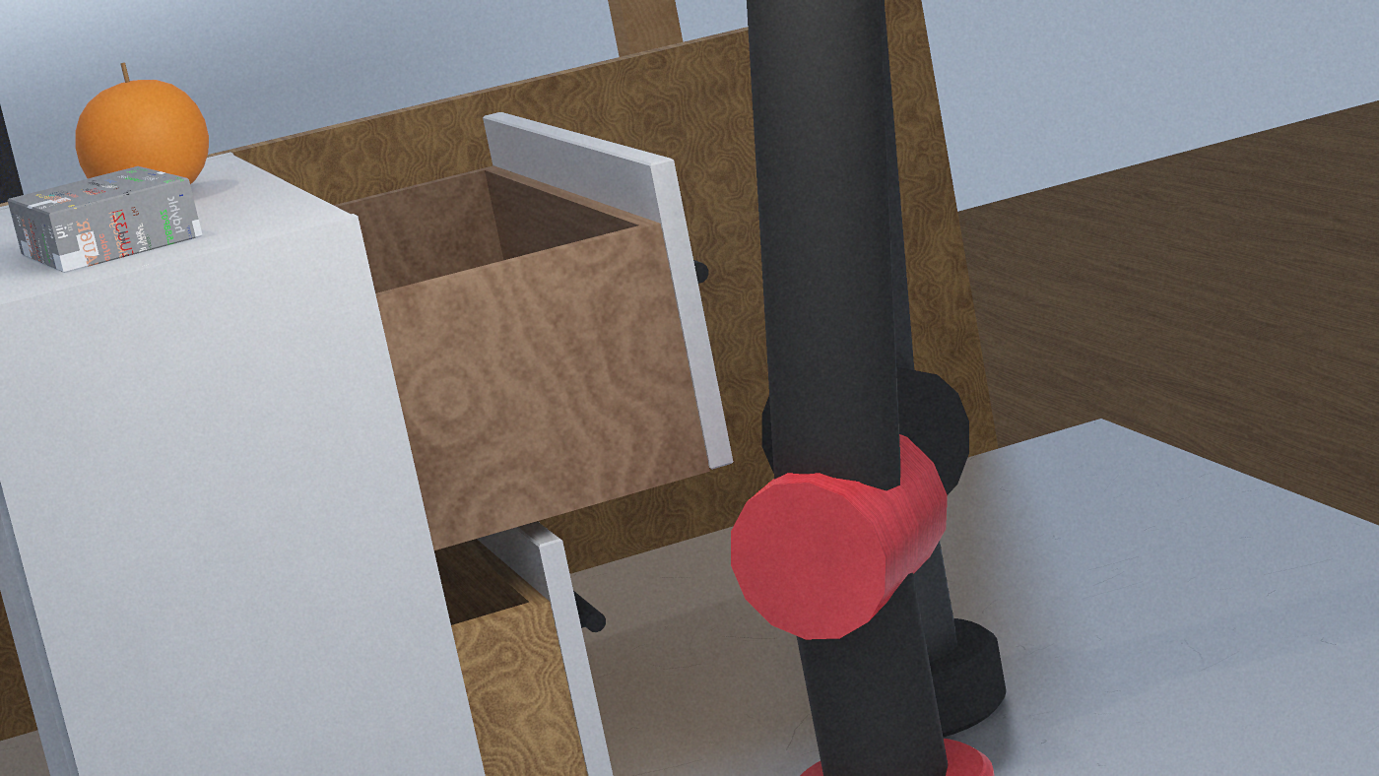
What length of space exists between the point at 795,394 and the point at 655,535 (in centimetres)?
85.1

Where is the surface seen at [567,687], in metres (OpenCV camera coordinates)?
(-0.059, 0.146, 1.299)

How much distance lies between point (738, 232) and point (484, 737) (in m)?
0.784

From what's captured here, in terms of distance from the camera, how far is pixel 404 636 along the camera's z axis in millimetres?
1250

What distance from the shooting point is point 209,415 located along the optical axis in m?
1.201

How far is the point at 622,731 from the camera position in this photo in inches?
58.23

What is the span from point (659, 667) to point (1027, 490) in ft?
1.053

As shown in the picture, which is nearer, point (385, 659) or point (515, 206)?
point (385, 659)

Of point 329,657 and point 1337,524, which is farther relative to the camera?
point 1337,524

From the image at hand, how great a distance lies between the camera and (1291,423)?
168.94 inches

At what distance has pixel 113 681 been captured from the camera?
3.961 ft

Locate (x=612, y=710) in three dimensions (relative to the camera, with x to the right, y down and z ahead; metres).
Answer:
(-0.044, 0.183, 1.513)

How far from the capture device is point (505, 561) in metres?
1.360

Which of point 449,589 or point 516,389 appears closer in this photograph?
point 516,389

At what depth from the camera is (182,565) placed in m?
1.209

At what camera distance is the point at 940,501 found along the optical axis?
123.8 cm

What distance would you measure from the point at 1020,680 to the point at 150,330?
52.1cm
